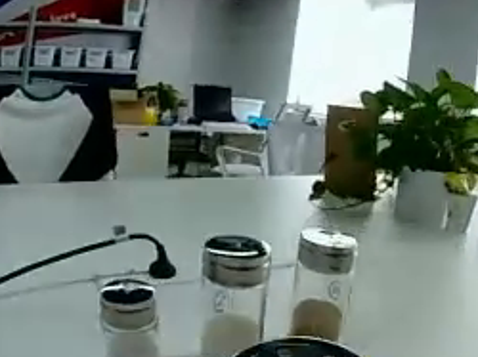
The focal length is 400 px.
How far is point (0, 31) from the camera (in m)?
3.535
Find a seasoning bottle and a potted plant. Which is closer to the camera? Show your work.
Seasoning bottle: at (327, 251), depth: about 34.3 cm
Potted plant: at (433, 140), depth: about 84.4 cm
Comparison: 34.3 < 84.4
Answer: seasoning bottle
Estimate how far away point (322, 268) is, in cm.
34.5
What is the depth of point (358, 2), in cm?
339.8
